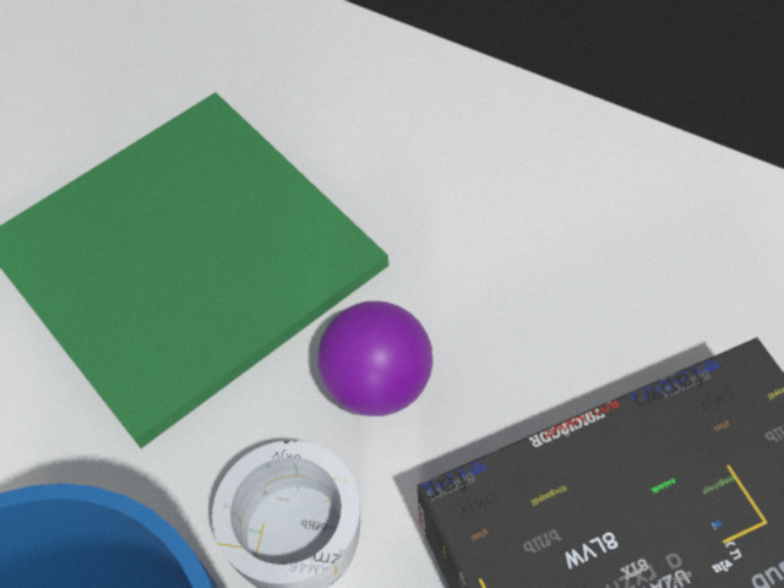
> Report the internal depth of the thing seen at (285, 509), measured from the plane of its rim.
1.8 centimetres
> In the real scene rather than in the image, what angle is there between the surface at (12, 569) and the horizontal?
90 deg
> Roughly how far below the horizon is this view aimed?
58 deg
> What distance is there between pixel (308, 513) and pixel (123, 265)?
10.1 centimetres
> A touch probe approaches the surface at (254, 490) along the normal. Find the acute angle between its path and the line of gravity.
85 deg
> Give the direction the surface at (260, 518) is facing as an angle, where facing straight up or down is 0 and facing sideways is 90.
1 deg
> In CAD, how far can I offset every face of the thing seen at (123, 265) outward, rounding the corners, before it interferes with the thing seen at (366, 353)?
1.5 centimetres
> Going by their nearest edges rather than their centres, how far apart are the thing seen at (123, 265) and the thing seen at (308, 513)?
3.1 centimetres
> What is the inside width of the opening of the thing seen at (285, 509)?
2.8 centimetres
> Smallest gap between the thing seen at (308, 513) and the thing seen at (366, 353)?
1.5 centimetres
